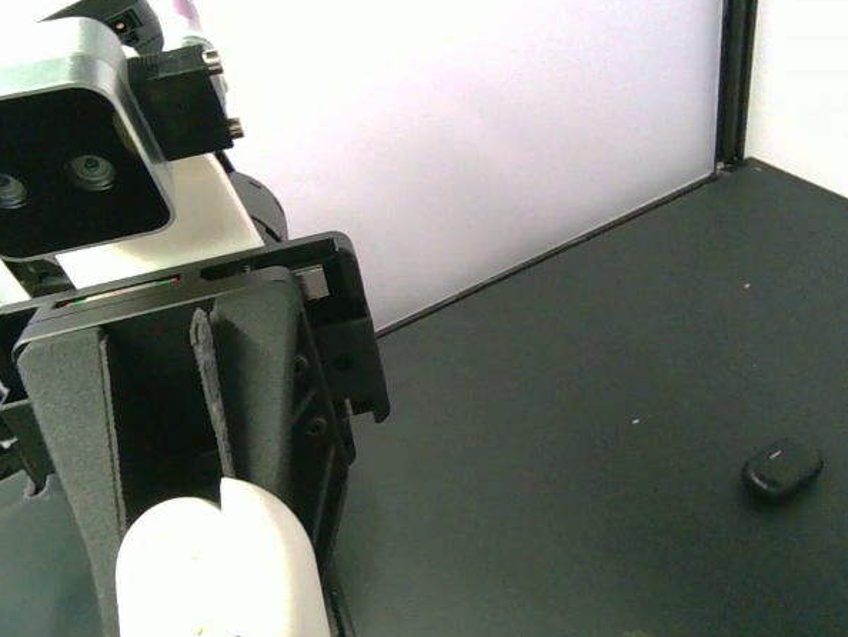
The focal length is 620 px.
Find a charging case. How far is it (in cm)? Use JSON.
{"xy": [783, 469], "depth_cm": 49.2}
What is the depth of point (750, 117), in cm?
86.4
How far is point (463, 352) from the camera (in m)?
0.715
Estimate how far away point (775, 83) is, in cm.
79.7
